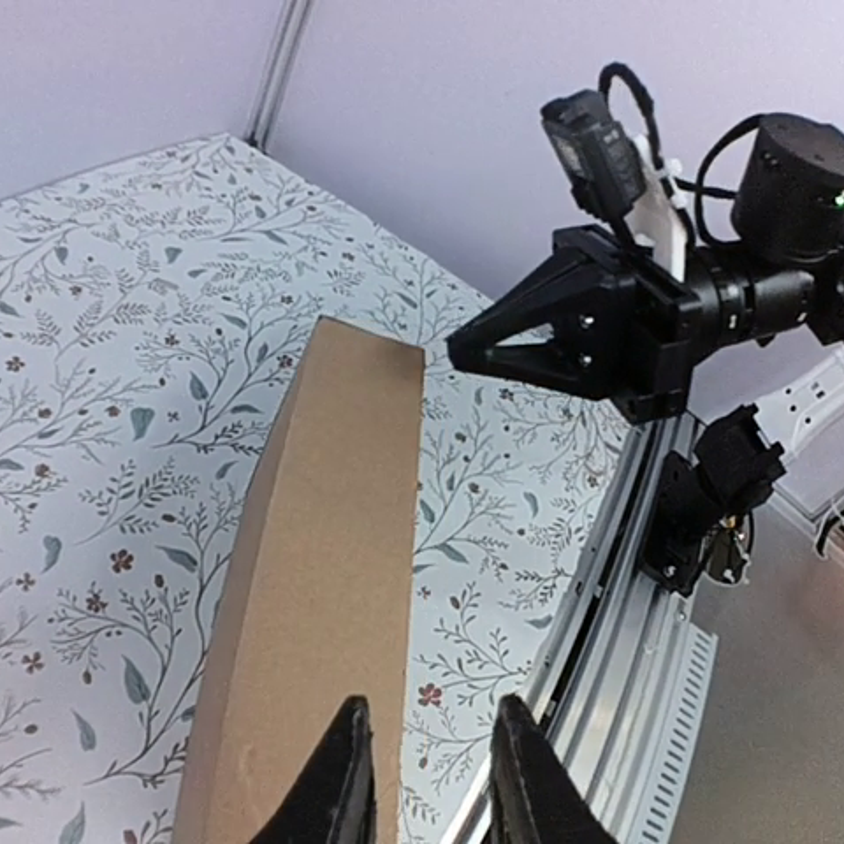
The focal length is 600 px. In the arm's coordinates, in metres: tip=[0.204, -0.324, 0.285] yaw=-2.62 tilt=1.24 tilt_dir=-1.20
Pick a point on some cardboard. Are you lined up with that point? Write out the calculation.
Cardboard: at (315, 607)
Going straight down, the gripper lands at: (236, 822)
Error right in the image ~ -0.002 m
Error up in the image ~ 0.067 m
Image right, in the arm's axes = (cos(yaw), sin(yaw)) = (cos(-2.62), sin(-2.62)) = (-0.867, -0.498)
Image up, in the arm's axes = (-sin(yaw), cos(yaw)) = (0.498, -0.867)
Move = error right * image right + error up * image up = -0.002 * (-0.867, -0.498) + 0.067 * (0.498, -0.867) = (0.035, -0.057) m
Target = tip + move = (0.204, -0.324) + (0.035, -0.057) = (0.239, -0.381) m
Distance to move = sqrt(0.035**2 + (-0.057)**2) = 0.067 m
Lined up (within 0.02 m)? 0.067 >= 0.02, so no
